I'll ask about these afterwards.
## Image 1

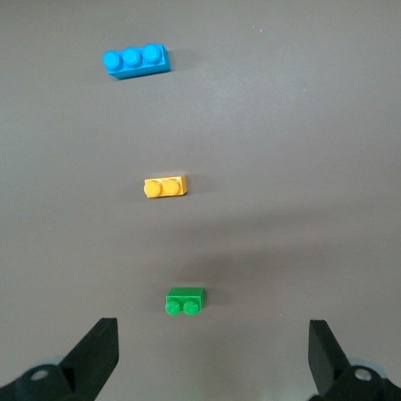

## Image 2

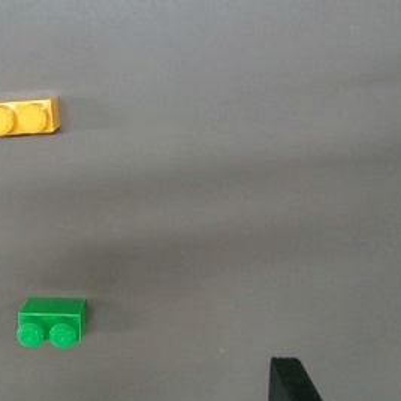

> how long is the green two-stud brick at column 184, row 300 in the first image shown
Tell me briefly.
Roughly 68 mm.
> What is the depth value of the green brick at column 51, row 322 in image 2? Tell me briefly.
Looks like 576 mm.
